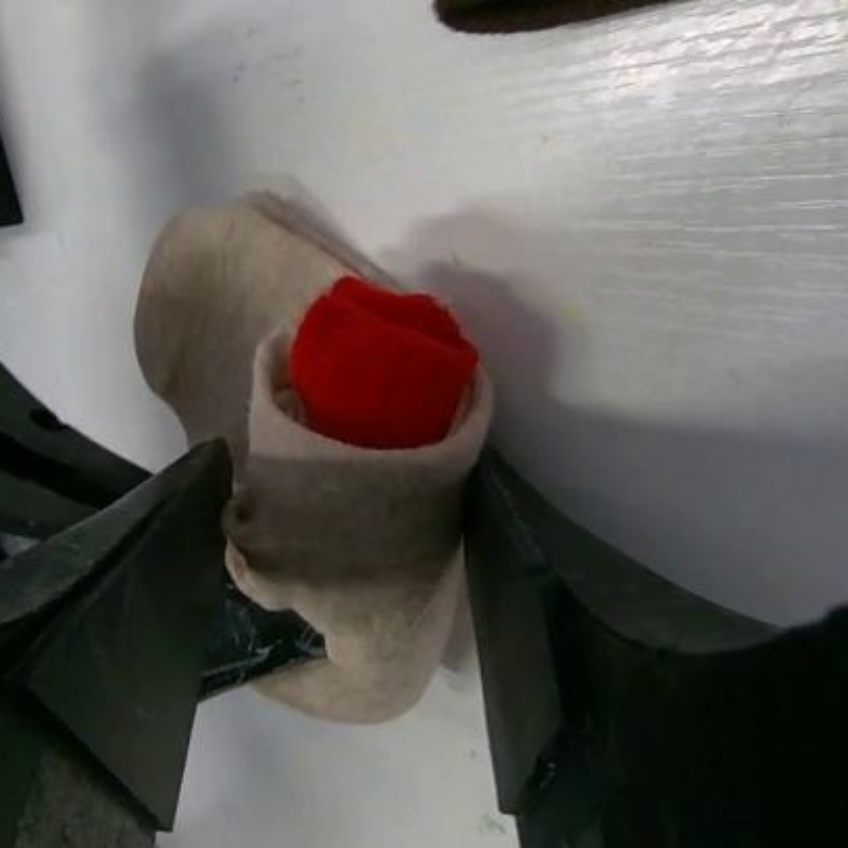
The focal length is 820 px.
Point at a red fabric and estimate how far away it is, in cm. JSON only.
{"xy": [382, 365], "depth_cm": 12.9}
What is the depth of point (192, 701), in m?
0.119
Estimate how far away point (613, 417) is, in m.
0.124
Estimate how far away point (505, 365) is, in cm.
13.9
